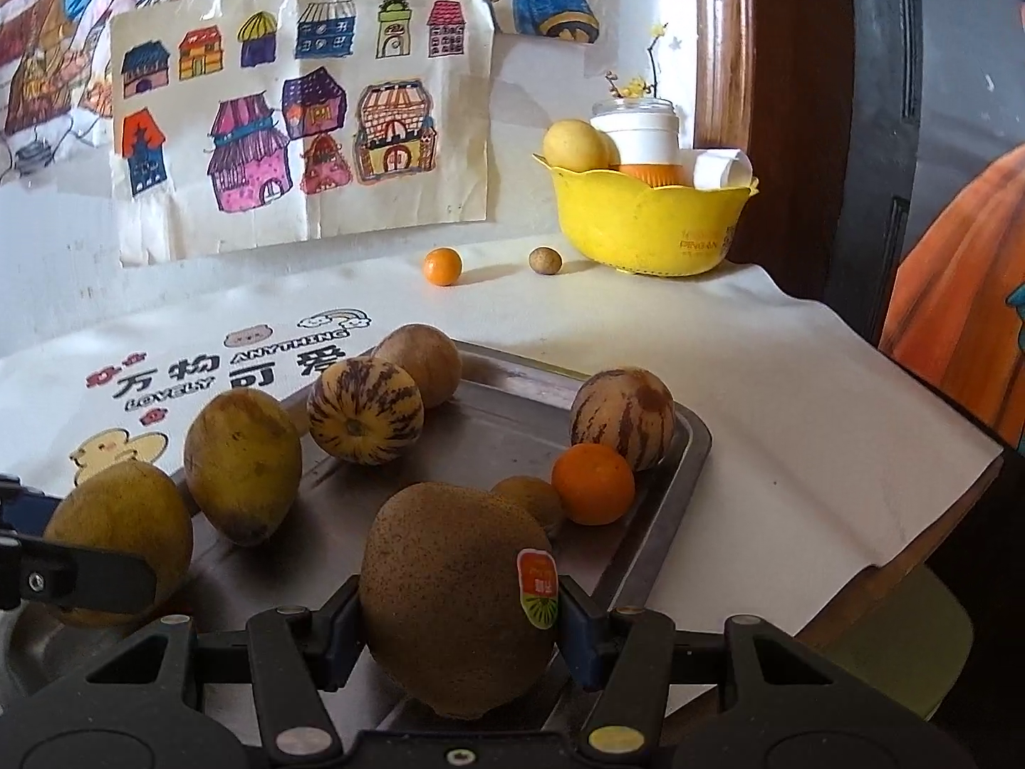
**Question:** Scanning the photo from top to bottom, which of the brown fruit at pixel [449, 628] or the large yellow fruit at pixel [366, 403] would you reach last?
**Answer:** the brown fruit

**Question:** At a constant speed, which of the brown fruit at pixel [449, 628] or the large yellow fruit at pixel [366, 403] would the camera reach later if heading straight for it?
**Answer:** the large yellow fruit

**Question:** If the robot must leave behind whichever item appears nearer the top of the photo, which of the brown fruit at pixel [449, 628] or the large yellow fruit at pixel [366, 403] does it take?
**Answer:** the brown fruit

